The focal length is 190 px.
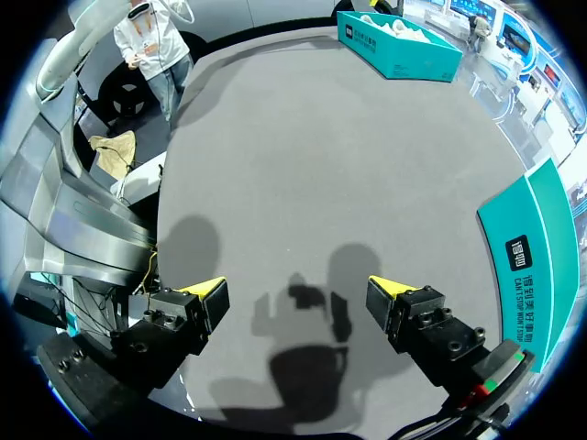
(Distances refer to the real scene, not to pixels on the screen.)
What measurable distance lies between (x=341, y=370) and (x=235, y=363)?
0.159m

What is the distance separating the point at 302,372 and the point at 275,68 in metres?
0.727

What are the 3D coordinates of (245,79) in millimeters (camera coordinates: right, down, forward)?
(-157, -398, 472)

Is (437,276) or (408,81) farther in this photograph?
(408,81)

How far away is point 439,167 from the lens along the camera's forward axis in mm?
293

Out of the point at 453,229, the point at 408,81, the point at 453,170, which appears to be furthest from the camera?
the point at 408,81

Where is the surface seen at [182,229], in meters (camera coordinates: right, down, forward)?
(-0.214, 0.034, 0.314)

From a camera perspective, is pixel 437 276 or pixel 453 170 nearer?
pixel 437 276

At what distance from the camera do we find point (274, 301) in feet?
0.829

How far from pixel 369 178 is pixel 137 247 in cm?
72.6

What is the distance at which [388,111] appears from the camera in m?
0.356

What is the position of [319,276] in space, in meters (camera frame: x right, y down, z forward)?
(0.031, 0.091, 0.259)

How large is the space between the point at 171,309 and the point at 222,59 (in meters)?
0.908

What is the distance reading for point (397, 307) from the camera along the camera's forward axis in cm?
6.9

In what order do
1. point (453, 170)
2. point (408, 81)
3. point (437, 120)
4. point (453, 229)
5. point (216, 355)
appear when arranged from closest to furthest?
1. point (216, 355)
2. point (453, 229)
3. point (453, 170)
4. point (437, 120)
5. point (408, 81)

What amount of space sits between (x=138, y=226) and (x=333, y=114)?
0.712 m

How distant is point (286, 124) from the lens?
37.0 cm

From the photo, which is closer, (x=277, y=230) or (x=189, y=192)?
(x=277, y=230)

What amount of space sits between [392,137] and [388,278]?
0.262m

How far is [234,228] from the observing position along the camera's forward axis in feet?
0.988

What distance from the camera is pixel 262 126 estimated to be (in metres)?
0.377

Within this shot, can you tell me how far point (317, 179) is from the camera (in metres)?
0.314

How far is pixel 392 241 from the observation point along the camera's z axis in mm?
261
